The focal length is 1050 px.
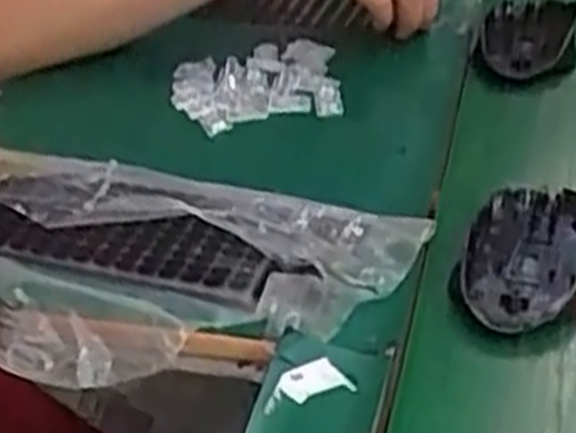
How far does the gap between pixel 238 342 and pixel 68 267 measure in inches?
4.34

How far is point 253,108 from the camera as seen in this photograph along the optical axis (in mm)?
650

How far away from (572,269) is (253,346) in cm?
15.5

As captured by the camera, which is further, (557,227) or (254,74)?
(254,74)

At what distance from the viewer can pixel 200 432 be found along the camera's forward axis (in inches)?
22.16

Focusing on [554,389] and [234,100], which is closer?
[554,389]

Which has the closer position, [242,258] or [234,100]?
[242,258]

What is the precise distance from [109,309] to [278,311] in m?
0.084

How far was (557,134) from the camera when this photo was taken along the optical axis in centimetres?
71.7

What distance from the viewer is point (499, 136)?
0.736m

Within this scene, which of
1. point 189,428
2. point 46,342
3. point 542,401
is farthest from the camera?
point 189,428

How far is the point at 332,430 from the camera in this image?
0.433m

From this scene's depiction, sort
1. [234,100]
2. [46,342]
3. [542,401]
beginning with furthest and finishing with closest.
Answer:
[234,100]
[46,342]
[542,401]

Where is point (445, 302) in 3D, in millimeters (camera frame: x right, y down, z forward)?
(75, 41, 497)

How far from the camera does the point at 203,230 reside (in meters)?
0.528

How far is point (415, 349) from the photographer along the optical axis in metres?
0.467

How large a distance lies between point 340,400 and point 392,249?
0.314ft

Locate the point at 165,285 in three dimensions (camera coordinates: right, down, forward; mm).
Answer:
(-60, 34, 508)

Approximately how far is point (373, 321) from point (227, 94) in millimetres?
242

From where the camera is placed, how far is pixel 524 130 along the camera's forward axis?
72.4 cm

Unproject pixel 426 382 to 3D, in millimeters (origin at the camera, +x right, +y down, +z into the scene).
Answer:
(60, 72, 453)

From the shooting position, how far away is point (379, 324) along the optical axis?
47.4cm

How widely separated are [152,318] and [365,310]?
99 mm
